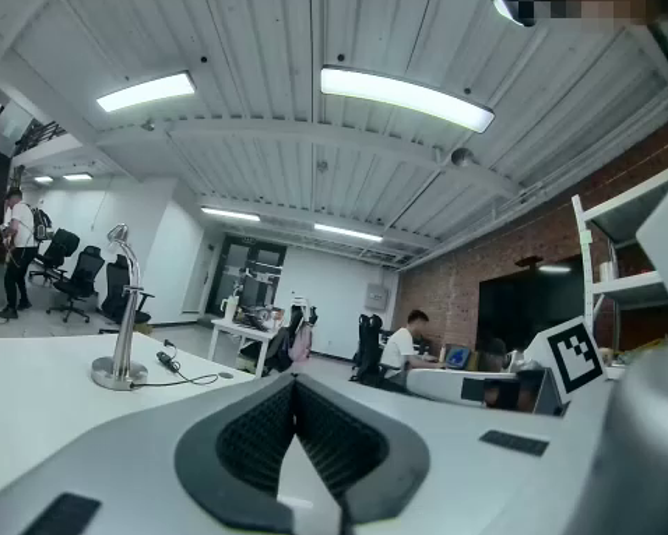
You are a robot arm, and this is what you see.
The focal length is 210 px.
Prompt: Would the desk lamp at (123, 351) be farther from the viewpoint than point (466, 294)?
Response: No.

